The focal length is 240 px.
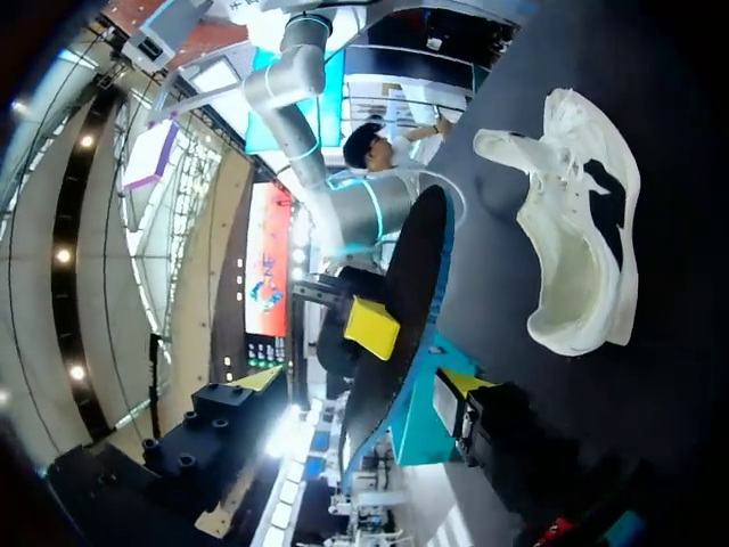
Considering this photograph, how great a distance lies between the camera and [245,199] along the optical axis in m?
5.96

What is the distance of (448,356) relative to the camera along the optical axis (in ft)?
1.70

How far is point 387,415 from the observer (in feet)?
0.36

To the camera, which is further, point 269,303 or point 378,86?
point 269,303

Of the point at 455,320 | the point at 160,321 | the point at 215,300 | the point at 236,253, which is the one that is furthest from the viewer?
the point at 236,253

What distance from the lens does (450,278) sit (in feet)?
2.20

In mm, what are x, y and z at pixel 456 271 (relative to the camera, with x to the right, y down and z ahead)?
(260, -21, 633)

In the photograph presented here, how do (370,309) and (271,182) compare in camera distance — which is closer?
(370,309)

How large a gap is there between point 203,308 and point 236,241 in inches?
80.90

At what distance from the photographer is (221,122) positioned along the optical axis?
11.595 feet

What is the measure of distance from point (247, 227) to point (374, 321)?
7.10m

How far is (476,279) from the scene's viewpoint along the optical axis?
50.7 centimetres

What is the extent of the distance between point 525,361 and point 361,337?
0.32 m

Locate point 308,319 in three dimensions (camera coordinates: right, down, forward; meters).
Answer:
(-1.548, 1.156, 6.729)

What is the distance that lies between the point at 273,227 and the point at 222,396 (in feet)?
22.36

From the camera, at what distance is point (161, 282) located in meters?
4.00

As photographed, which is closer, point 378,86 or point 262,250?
point 378,86

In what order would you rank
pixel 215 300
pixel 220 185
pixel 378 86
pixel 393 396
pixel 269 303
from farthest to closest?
pixel 269 303 > pixel 215 300 > pixel 220 185 > pixel 378 86 > pixel 393 396

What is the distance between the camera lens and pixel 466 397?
0.261 feet

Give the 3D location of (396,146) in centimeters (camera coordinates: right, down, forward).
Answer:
(19.6, -74.8, 120.3)

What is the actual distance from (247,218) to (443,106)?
19.957ft

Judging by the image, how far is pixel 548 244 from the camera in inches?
7.29

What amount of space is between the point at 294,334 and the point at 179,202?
187.15 inches
